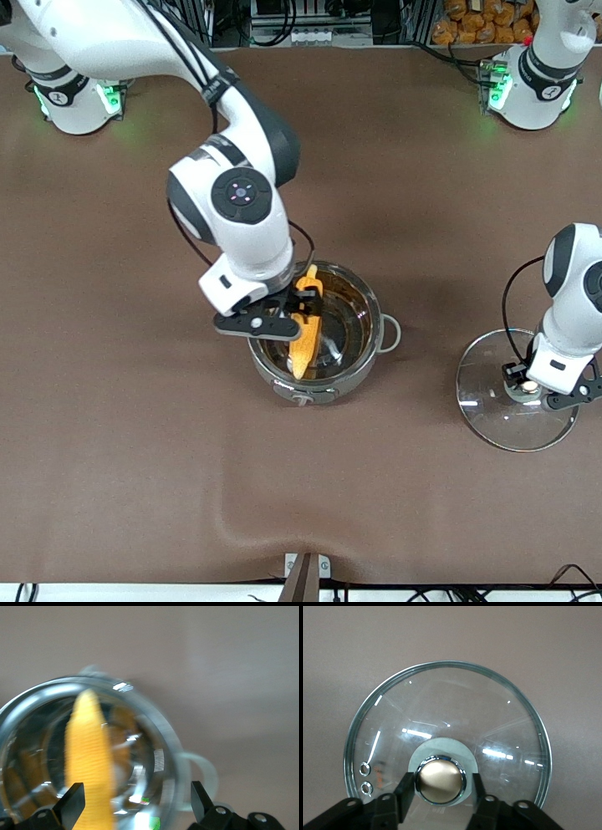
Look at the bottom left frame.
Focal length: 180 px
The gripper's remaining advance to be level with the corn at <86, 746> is 1.4 inches.
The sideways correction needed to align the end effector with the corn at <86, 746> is 2.3 inches left.
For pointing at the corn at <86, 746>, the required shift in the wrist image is up.
